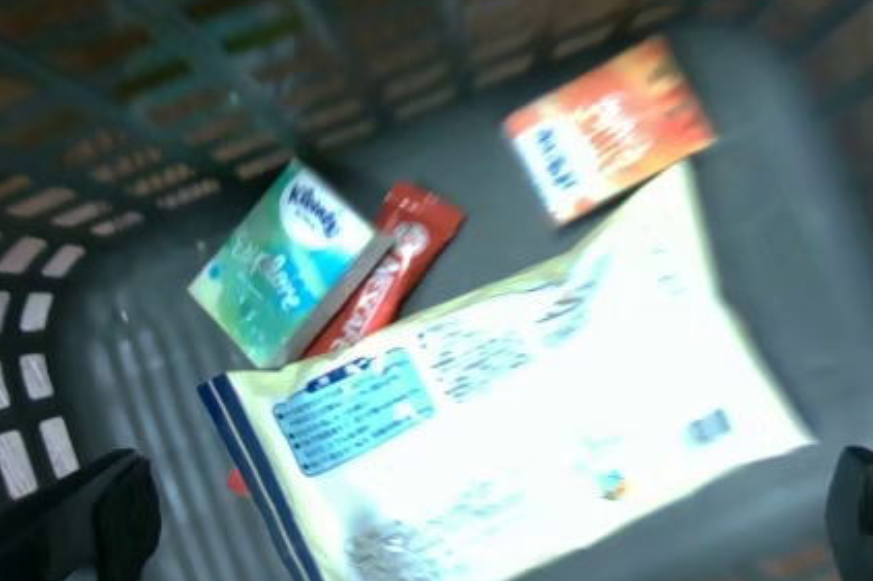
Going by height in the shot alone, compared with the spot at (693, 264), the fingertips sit lower.
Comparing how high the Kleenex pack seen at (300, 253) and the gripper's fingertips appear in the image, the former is higher.
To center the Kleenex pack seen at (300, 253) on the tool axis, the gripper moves 3 in left and 2 in down.
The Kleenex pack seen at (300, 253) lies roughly 8 in from the fingertips.
